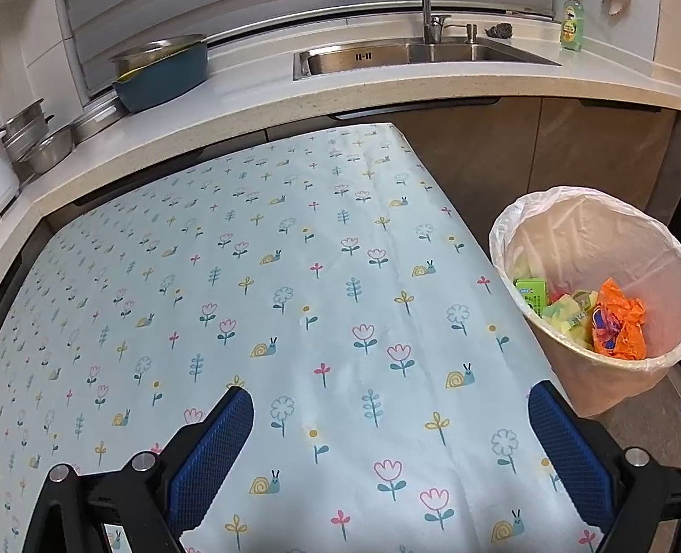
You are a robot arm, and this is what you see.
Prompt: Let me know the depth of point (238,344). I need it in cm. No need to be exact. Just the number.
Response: 25

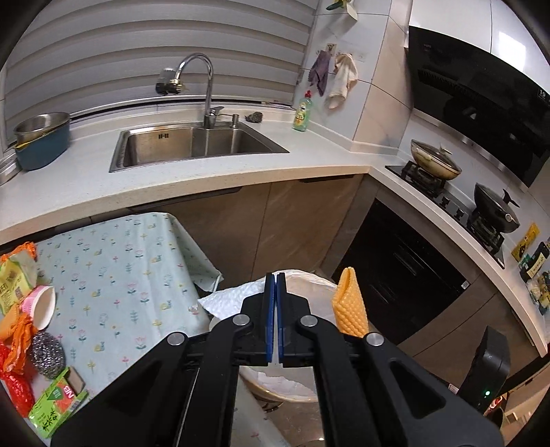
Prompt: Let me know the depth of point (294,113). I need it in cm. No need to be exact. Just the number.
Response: 114

